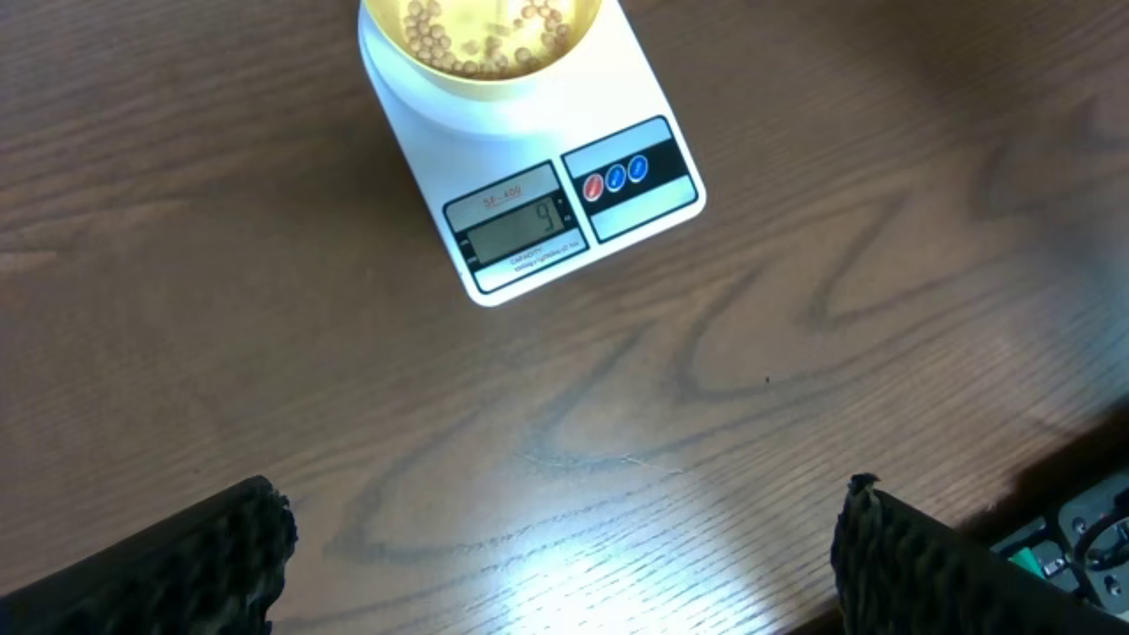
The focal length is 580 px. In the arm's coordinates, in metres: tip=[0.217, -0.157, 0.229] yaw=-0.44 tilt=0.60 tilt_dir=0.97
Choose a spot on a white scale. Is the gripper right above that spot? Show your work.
White scale: pixel (554, 170)
Spot straight below the gripper: (521, 433)
Offset right in the image: about 0.015 m
Offset up in the image: about 0.149 m
Image right, in the arm's axes = (cos(yaw), sin(yaw)) = (cos(-0.44), sin(-0.44)) = (0.905, -0.426)
Image up, in the arm's axes = (-sin(yaw), cos(yaw)) = (0.426, 0.905)
Move = offset right * image right + offset up * image up = 0.015 * (0.905, -0.426) + 0.149 * (0.426, 0.905) = (0.077, 0.128) m
New position = tip + move = (0.217, -0.157) + (0.077, 0.128) = (0.294, -0.029) m
Distance to move = sqrt(0.077^2 + 0.128^2) = 0.149 m
Lined up (within 0.02 m)? 0.149 >= 0.02, so no
